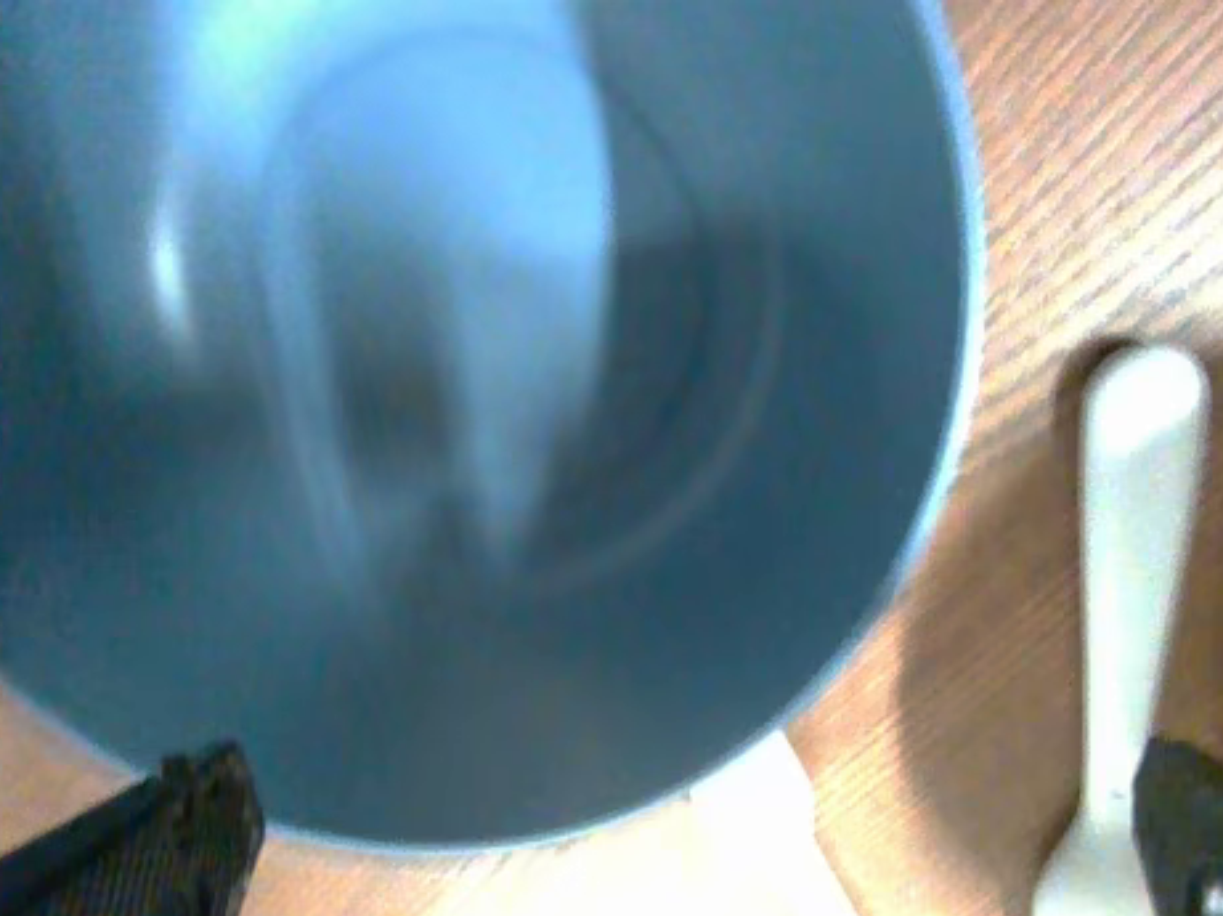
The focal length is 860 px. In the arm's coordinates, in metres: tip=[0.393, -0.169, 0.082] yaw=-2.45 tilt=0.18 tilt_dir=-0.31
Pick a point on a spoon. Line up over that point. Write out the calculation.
Spoon: pixel (1144, 399)
Where the gripper would land: (708, 580)
Offset right in the picture ≈ 0.080 m
Offset up in the picture ≈ 0.030 m
Picture right, in the arm's axes = (cos(yaw), sin(yaw)) = (cos(-2.45), sin(-2.45)) = (-0.770, -0.638)
Picture up, in the arm's axes = (-sin(yaw), cos(yaw)) = (0.638, -0.770)
Move = offset right × picture right + offset up × picture up = 0.080 × (-0.770, -0.638) + 0.030 × (0.638, -0.770) = (-0.042, -0.074) m
New position = tip + move = (0.393, -0.169) + (-0.042, -0.074) = (0.351, -0.243) m
Length of the move = √((-0.042)² + (-0.074)²) = 0.085 m
Already lined up (within 0.02 m)? 0.085 ≥ 0.02, so no
